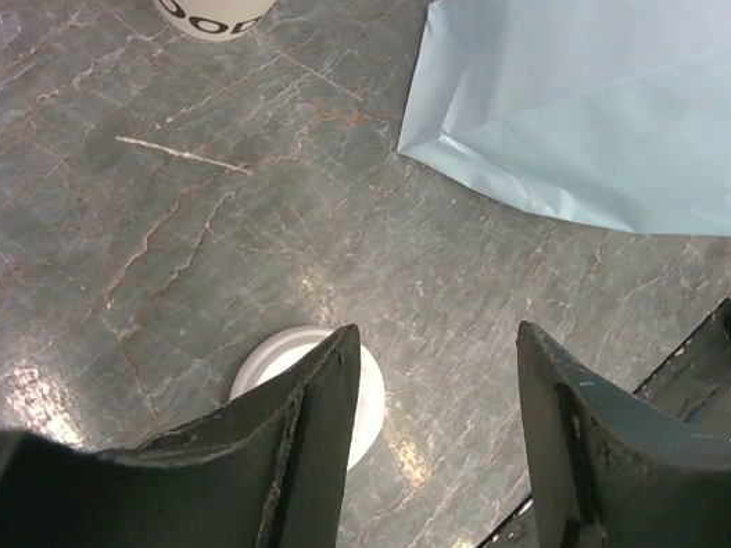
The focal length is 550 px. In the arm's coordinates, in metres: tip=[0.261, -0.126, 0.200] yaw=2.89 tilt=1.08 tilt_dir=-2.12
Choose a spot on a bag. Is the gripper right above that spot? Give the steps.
Bag: pixel (624, 81)
Where the gripper would land: (283, 334)
Error right in the image ≈ 0.099 m
Error up in the image ≈ 0.105 m
Image right, in the arm's axes = (cos(yaw), sin(yaw)) = (cos(2.89), sin(2.89)) = (-0.969, 0.249)
Image up, in the arm's axes = (-sin(yaw), cos(yaw)) = (-0.249, -0.969)
Move = error right * image right + error up * image up = 0.099 * (-0.969, 0.249) + 0.105 * (-0.249, -0.969) = (-0.122, -0.077) m
Target = tip + move = (0.261, -0.126) + (-0.122, -0.077) = (0.139, -0.203) m
Length of the move = sqrt((-0.122)^2 + (-0.077)^2) = 0.144 m
Lined up (within 0.02 m)? 0.144 >= 0.02, so no
